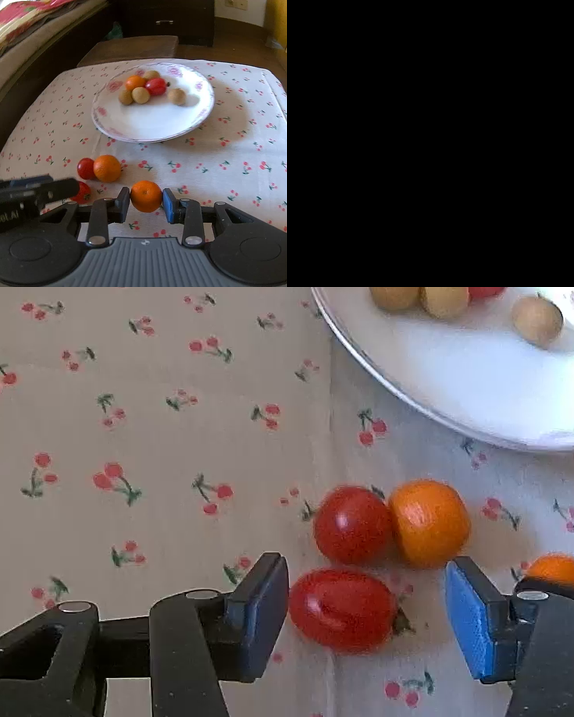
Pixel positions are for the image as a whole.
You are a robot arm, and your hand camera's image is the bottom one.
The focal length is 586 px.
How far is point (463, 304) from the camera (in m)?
0.29
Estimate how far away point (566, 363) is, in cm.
30.8
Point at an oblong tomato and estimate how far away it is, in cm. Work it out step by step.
Pixel: (343, 608)
Opposite edges: (338, 653), (347, 568)
Size in pixels = sqrt((347 - 338)**2 + (653 - 568)**2) = 85 px
Actual size ~ 2.9 cm
Depth = focal length * actual size / size in pixels = 586 * 2.9 / 85 = 20.0 cm
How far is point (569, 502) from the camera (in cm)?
26.8
